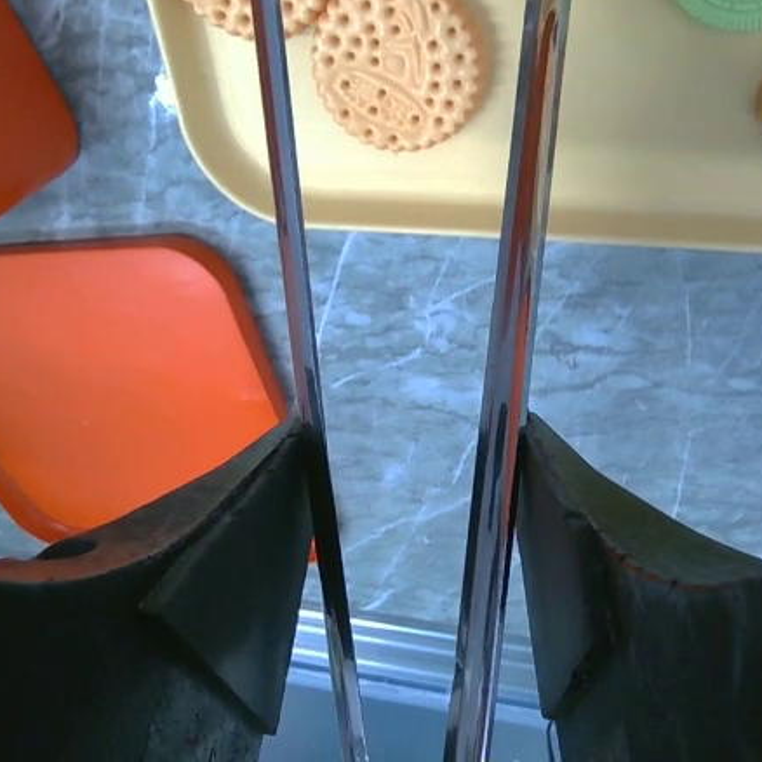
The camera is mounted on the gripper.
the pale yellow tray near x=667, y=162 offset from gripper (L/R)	71 millimeters to the right.
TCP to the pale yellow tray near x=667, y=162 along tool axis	87 millimeters.
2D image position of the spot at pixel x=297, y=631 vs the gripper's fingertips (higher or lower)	Lower.
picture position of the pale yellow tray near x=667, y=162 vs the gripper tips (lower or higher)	Higher.
